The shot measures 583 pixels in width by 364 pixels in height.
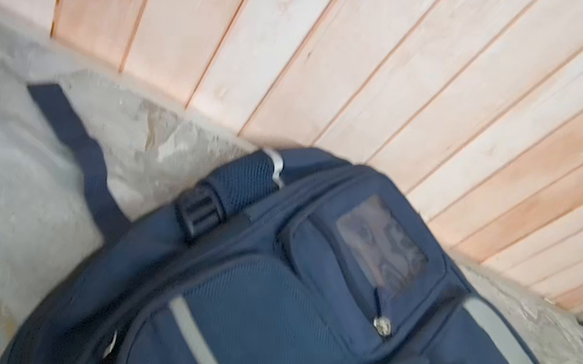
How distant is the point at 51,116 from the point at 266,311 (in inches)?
8.24

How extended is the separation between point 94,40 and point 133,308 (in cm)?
25.9

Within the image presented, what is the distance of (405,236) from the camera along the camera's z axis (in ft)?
1.231

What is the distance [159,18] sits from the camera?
0.350 meters

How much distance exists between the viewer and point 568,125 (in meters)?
0.477

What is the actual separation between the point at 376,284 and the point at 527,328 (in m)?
0.371

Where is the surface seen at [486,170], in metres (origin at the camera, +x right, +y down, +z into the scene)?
(0.222, -0.006, 0.509)

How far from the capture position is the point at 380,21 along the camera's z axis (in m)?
0.379

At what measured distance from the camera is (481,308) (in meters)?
0.374

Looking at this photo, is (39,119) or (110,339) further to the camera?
(39,119)

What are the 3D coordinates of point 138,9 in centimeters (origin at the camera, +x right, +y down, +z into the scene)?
(-13.3, -13.6, 34.2)

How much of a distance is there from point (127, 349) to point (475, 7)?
1.224ft

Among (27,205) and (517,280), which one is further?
(517,280)

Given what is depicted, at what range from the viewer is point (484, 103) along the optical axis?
448 millimetres

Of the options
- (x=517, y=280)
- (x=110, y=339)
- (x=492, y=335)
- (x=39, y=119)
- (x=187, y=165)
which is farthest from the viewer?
(x=517, y=280)

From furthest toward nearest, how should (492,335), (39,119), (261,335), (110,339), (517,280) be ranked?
(517,280)
(492,335)
(39,119)
(261,335)
(110,339)

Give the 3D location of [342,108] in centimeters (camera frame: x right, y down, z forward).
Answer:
(4.8, -6.6, 43.2)

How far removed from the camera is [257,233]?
27.0 centimetres

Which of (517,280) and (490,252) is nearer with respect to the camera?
(490,252)

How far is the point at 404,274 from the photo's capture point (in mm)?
345

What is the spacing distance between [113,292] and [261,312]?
88 mm

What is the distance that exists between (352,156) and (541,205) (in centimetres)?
26.7

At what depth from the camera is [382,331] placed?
295 millimetres
